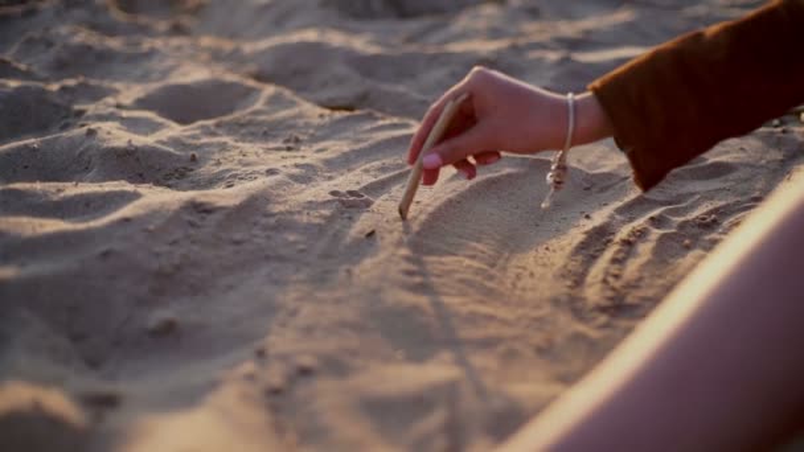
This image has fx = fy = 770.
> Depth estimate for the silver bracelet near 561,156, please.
approx. 0.658 metres
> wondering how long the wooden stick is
approx. 0.117 metres
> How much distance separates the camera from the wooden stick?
approx. 0.646 metres
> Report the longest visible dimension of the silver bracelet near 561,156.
approx. 0.103 metres
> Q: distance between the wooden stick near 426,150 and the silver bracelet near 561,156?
approx. 0.117 metres
